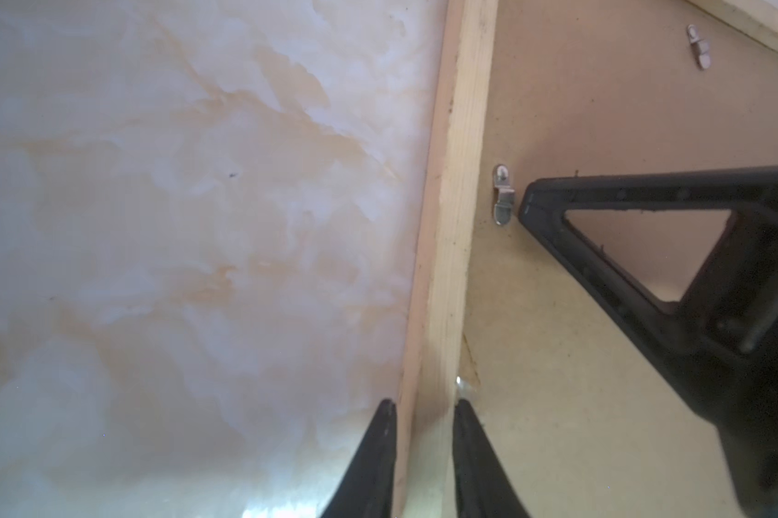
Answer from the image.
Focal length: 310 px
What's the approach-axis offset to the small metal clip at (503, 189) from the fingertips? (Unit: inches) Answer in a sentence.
For the fingertips to be even with the small metal clip at (503, 189), the arm must advance 2.6in.
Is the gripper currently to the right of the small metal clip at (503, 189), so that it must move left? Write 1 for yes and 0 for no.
0
